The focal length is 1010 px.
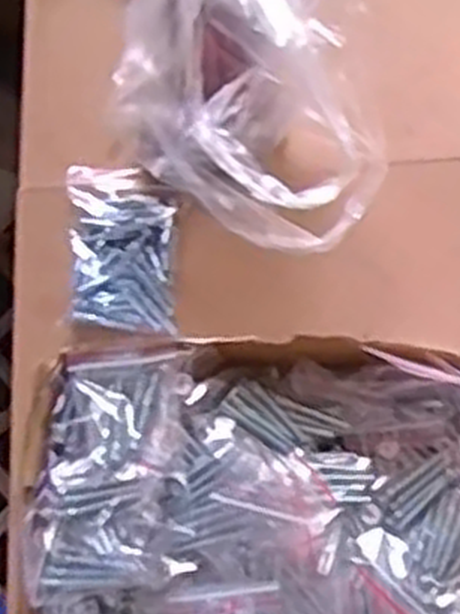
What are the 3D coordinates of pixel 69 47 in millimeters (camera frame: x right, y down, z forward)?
(-97, -157, 610)

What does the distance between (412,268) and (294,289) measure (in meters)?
0.069

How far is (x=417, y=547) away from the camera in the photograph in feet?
1.619

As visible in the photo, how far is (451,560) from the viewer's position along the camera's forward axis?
488mm

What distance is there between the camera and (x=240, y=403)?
1.661 feet

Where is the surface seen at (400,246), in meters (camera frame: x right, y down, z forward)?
(0.097, -0.034, 0.566)

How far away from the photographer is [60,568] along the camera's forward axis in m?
0.485

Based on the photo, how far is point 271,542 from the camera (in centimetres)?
48.9

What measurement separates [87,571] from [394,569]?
0.143m

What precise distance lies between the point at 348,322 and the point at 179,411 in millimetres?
119

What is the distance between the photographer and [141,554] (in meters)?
0.480

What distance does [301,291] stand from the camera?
1.831 ft

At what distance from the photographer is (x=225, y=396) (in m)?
0.508

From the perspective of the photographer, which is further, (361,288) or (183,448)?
(361,288)

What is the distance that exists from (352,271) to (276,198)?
0.368 feet

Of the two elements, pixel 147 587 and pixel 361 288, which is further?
pixel 361 288

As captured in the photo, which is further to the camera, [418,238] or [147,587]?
[418,238]

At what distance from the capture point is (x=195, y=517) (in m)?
0.487

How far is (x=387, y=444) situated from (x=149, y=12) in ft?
0.831

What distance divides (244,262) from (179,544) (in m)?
0.154

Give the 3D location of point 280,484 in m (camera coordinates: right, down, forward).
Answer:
(0.025, 0.084, 0.493)
